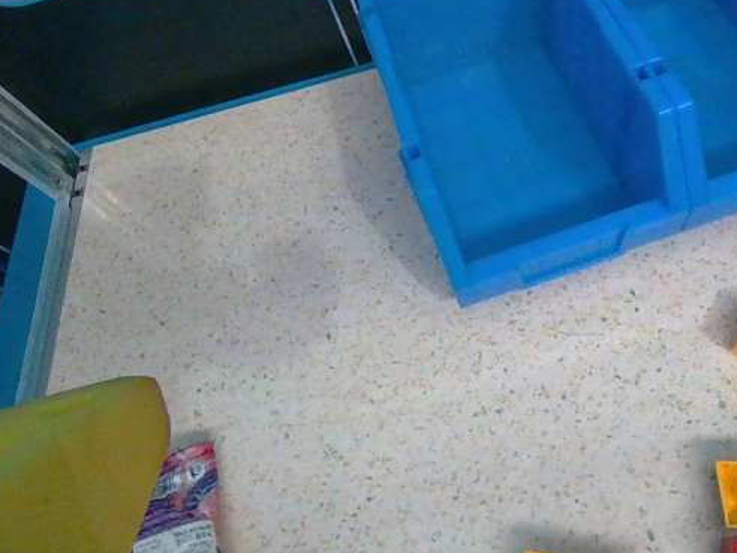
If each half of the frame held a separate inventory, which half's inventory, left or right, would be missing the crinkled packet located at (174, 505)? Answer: right
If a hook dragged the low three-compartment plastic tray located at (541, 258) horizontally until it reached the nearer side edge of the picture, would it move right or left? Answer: right
